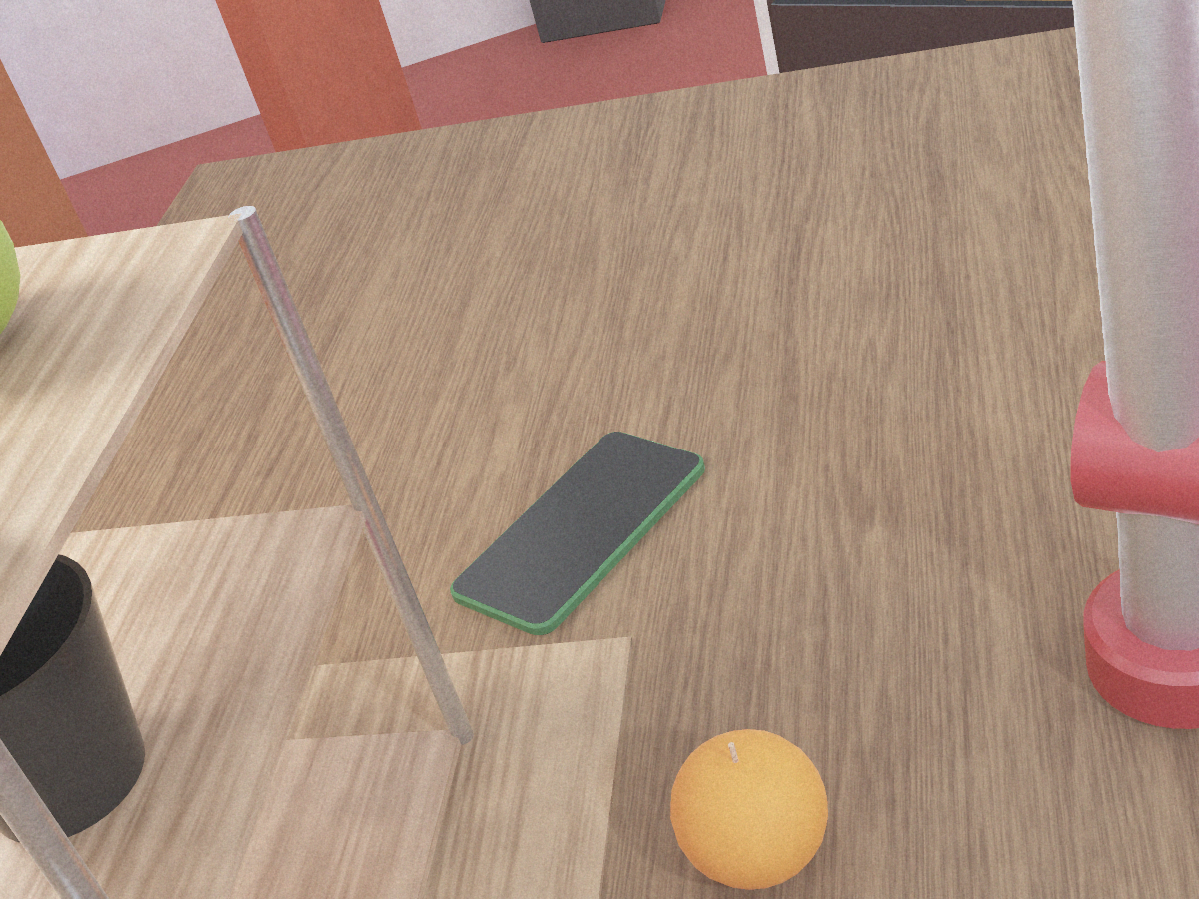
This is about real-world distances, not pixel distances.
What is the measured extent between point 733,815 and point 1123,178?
0.290 m

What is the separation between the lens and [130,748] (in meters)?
0.586

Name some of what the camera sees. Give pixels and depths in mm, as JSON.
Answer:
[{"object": "phone", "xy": [577, 532], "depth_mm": 881}]

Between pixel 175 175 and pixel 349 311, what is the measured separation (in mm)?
2222

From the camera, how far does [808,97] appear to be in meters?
1.247

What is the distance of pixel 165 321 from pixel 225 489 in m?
0.469

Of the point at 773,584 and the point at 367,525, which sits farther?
the point at 773,584

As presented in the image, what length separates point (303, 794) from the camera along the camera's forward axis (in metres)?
0.774

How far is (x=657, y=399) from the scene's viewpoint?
977 millimetres

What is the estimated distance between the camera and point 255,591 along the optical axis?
2.182ft

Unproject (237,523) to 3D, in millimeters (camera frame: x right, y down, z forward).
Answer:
(-161, 33, 706)

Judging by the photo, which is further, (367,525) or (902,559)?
(902,559)

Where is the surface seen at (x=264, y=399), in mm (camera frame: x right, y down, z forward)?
(-229, -34, 1085)

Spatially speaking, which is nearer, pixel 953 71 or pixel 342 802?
pixel 342 802

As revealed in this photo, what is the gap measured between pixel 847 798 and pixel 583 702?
0.146m

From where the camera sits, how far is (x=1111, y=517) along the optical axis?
805mm

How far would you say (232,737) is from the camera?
599 mm

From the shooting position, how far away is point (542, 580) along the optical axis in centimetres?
85.6
